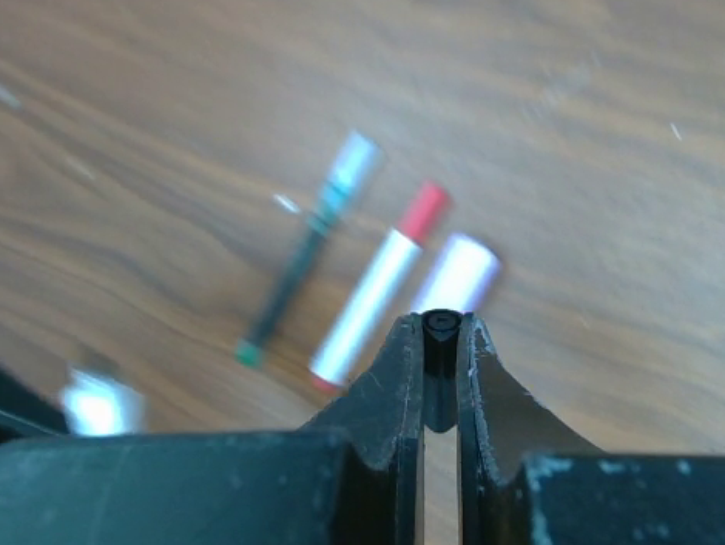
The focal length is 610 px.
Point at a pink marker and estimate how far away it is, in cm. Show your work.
Position in the image: (333, 360)
Endpoints: (319, 385), (437, 185)
Span in the image = sqrt((437 - 319)^2 + (385 - 185)^2) = 232 px
Real span: about 12.2 cm
Depth = focal length * real span / span in the image = 610 * 12.2 / 232 = 32.1 cm
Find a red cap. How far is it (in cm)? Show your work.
Position in the image: (429, 203)
Endpoints: (407, 235), (440, 187)
Span in the image = sqrt((440 - 407)^2 + (235 - 187)^2) = 58 px
Real span: about 3.0 cm
Depth = focal length * real span / span in the image = 610 * 3.0 / 58 = 31.6 cm
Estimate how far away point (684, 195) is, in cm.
28.6
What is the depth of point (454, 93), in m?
0.32
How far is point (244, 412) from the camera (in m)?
0.34
